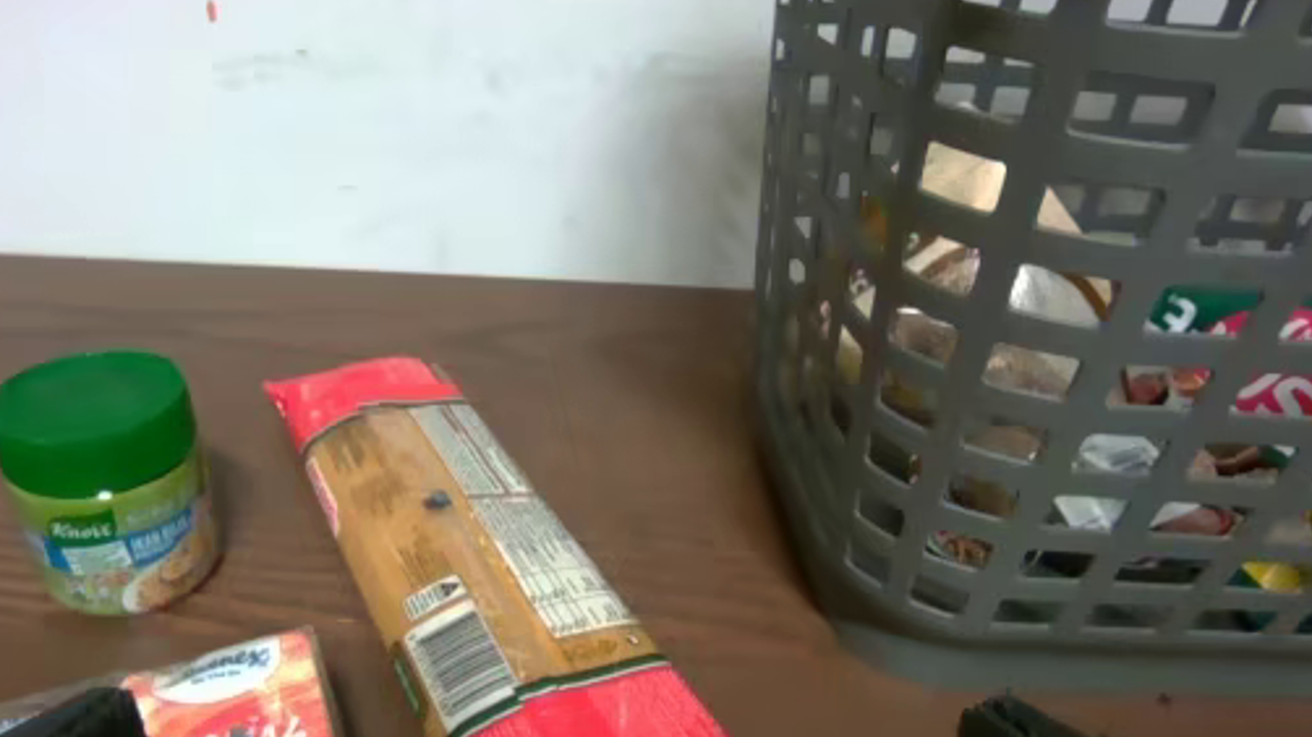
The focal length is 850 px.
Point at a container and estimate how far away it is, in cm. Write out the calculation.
Pixel: (90, 414)
Endpoints: (75, 357), (138, 611)
Span in the image = sqrt((138 - 75)^2 + (611 - 357)^2) = 262 px
Physical span: about 9.7 cm
Depth = focal length * physical span / span in the image = 850 * 9.7 / 262 = 31.5 cm
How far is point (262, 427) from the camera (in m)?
0.438
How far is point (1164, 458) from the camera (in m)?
0.242
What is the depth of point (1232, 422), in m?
0.231
